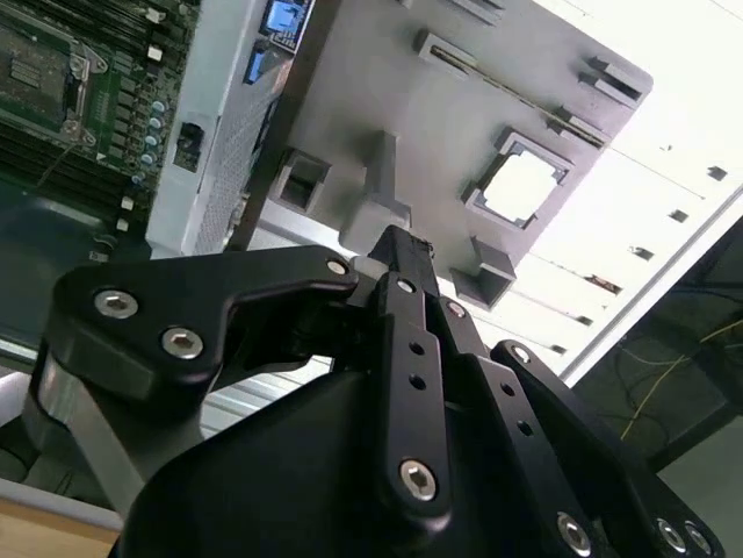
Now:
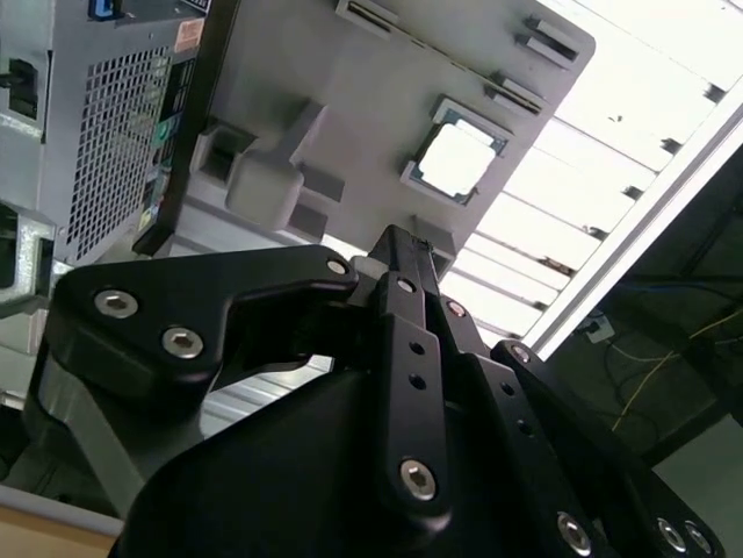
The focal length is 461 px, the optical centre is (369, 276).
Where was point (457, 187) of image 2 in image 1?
[518, 213]
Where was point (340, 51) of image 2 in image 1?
[415, 88]
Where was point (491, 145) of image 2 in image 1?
[553, 175]
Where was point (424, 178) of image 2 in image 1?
[487, 204]
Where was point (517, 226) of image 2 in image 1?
[568, 247]
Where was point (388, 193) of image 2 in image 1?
[450, 217]
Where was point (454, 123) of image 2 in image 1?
[519, 154]
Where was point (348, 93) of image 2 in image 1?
[420, 126]
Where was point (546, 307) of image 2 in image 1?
[590, 322]
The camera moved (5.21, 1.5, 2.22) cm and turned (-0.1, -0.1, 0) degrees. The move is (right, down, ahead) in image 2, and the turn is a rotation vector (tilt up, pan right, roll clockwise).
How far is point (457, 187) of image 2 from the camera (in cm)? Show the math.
Same point in image 1: (518, 213)
Lens distortion: small
With the camera's turn undone = (518, 213) rotated by (0.1, 0.1, 0) degrees = (519, 212)
Disparity in x = 519 - 457 = 62 px
Pixels from centre = 519 - 369 = 150 px
Depth = (focal length * move right - pixels from centre * move ahead) / disparity = (461 * 5.21 - 150 * 2.22) / 62 = (2401.81 - 333) / 62 = 2068.81 / 62 = 33.4 cm
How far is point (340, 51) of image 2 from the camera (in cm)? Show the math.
Same point in image 1: (415, 88)
Lens distortion: small
With the camera's turn undone = (415, 88) rotated by (0.1, 0.1, 0) degrees = (416, 87)
Disparity in x = 416 - 340 = 76 px
Pixels from centre = 416 - 369 = 47 px
Depth = (focal length * move right - pixels from centre * move ahead) / disparity = (461 * 5.21 - 47 * 2.22) / 76 = (2401.81 - 104.34) / 76 = 2297.47 / 76 = 30.2 cm
